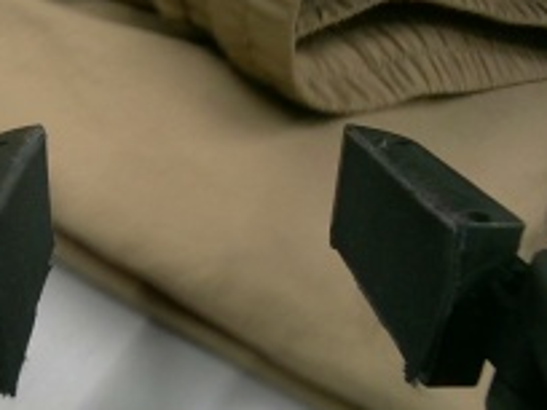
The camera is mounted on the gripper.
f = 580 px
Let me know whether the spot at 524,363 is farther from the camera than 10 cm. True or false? false
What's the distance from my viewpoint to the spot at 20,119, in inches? 5.5 in
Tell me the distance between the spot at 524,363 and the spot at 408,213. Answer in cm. 2.5 cm
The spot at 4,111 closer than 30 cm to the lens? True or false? true
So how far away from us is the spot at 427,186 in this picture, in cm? 9.2 cm
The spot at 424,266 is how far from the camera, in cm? 8.7 cm
